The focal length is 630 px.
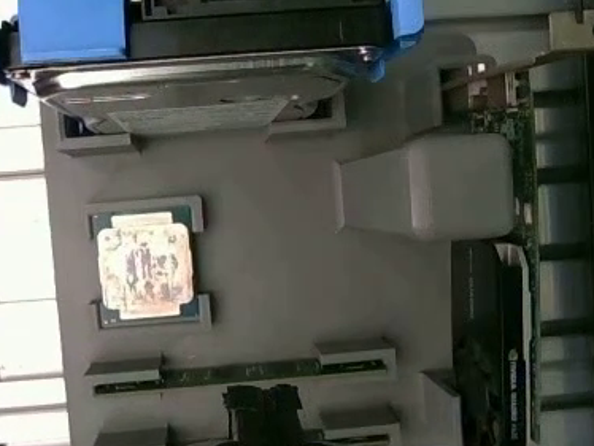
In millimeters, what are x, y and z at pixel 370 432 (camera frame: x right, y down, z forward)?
(34, 98, 297)

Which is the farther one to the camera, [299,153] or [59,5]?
[299,153]

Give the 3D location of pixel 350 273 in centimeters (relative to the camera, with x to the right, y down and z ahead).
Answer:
(2.5, 2.5, 30.7)

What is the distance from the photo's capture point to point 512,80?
0.784 feet

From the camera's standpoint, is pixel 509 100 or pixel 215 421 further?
pixel 215 421

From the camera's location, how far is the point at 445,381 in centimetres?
30.3

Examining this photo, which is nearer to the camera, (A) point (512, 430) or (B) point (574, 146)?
(A) point (512, 430)

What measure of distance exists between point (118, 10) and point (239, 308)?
180 millimetres

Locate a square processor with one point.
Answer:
(146, 269)

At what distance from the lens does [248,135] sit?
0.30 m

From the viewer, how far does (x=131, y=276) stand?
28.1 centimetres

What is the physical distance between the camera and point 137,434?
11.45 inches

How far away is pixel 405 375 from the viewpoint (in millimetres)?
313

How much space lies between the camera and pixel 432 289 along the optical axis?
1.029 feet

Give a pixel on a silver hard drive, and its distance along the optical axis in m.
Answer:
(188, 91), 0.172 m

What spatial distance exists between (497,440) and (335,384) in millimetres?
75

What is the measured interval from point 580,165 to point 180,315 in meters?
0.22

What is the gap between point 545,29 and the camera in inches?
12.84

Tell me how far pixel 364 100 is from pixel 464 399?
144 mm
